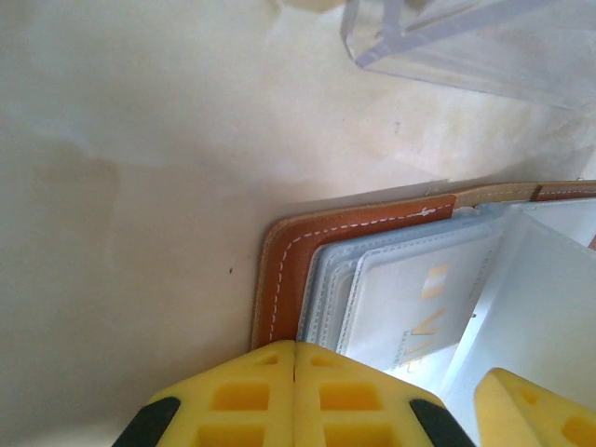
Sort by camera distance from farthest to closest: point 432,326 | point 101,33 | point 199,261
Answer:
1. point 432,326
2. point 199,261
3. point 101,33

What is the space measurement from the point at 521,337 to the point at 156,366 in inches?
4.13

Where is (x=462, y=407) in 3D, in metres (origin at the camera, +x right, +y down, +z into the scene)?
(0.063, 0.067, 0.135)

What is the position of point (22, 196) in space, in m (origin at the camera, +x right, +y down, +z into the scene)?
(-0.036, -0.004, 0.048)

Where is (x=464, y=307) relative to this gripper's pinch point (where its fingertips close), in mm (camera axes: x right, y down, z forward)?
(54, -8, 22)

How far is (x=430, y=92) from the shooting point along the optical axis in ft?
0.267

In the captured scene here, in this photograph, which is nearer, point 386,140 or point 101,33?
point 101,33

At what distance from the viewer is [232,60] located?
55 mm

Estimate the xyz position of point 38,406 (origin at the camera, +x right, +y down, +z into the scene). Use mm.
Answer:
(-46, 32, 65)

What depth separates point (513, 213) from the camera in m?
0.111

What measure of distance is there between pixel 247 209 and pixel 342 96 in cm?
2.8

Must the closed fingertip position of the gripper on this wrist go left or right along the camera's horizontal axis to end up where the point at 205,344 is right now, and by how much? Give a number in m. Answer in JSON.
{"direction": "left", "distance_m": 0.020}

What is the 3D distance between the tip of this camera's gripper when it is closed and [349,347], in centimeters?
1.4

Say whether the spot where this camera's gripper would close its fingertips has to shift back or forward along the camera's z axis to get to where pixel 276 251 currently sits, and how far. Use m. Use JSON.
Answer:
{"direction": "back", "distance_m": 0.019}

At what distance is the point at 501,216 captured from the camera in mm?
107

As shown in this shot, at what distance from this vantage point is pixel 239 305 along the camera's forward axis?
0.081m

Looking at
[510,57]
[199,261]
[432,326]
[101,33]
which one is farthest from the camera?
[432,326]

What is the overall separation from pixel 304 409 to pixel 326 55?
6.0cm

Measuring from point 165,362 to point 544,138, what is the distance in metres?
0.134

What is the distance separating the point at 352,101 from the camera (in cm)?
7.1

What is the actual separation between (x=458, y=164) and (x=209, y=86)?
2.94 inches

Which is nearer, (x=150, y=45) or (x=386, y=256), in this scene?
(x=150, y=45)

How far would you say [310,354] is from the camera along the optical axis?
0.082 metres

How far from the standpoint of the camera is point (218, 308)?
0.256ft

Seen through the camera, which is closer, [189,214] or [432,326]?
[189,214]

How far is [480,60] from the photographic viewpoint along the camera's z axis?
85mm
